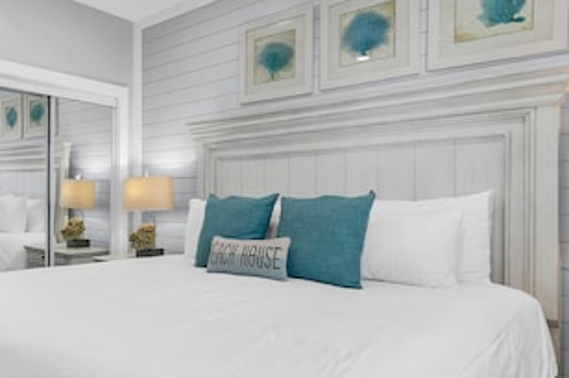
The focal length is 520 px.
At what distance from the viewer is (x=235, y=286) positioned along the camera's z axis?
2.12 metres

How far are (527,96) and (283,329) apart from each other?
1793 mm

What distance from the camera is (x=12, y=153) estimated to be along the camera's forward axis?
3.46 metres

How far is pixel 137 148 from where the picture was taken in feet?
14.2

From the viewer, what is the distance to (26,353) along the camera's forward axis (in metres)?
1.17

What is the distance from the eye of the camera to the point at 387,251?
2476 mm

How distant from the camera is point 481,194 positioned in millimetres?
2661

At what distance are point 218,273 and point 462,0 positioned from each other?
1838mm

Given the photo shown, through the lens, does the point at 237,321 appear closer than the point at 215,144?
Yes

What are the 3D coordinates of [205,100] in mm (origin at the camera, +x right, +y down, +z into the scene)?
(-609, -655, 3958)

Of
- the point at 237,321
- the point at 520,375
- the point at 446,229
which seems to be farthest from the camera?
the point at 446,229

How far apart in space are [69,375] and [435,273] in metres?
1.71

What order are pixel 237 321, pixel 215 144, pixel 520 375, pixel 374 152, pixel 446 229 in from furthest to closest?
pixel 215 144
pixel 374 152
pixel 446 229
pixel 520 375
pixel 237 321

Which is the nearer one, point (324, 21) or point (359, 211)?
point (359, 211)

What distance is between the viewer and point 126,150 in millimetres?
4306

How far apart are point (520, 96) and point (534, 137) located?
195mm

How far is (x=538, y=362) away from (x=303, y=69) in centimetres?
209

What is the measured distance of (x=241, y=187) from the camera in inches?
142

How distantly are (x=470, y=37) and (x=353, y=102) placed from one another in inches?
24.2

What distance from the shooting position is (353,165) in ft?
10.4

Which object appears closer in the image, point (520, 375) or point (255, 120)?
point (520, 375)

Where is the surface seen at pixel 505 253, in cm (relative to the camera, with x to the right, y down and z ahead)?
(98, 32, 272)

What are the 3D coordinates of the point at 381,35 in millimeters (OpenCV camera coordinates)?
(490, -832, 3197)
